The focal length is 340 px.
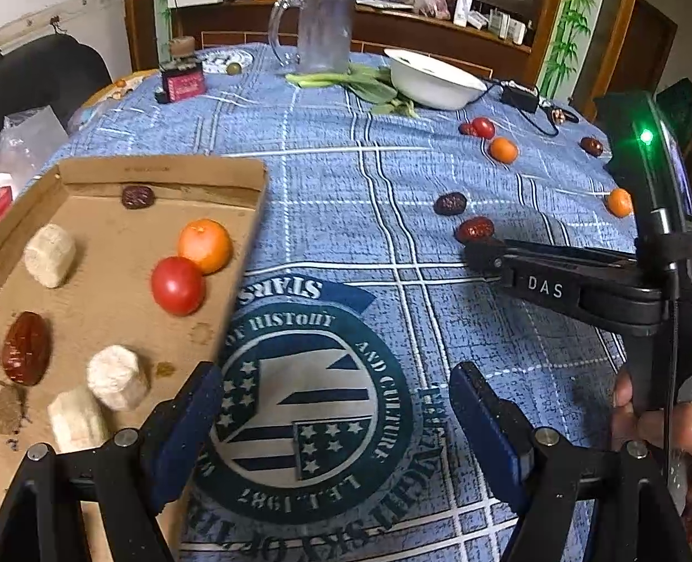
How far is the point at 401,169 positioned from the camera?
0.295m

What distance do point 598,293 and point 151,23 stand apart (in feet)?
5.372

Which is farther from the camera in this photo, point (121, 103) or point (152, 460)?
point (121, 103)

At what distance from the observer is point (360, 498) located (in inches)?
5.15

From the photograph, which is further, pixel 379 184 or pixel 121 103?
pixel 121 103

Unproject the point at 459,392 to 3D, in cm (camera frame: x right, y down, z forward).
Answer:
(3.7, 3.7, 10.4)

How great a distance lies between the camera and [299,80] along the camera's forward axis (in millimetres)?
418

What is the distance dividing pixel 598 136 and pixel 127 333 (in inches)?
31.18

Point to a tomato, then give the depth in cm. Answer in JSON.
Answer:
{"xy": [178, 286], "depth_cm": 16.1}

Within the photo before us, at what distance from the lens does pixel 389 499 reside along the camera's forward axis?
0.131 metres

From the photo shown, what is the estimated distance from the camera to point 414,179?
0.291 metres

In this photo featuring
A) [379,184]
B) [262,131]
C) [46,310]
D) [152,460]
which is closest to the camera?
[152,460]

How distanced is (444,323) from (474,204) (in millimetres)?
132

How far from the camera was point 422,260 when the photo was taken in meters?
0.229

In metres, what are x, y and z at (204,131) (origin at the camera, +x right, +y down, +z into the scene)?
(-0.140, -0.148, 0.298)

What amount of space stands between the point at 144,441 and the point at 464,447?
14.2 centimetres

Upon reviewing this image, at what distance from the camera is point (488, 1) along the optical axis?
2.524ft

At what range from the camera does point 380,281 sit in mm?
214
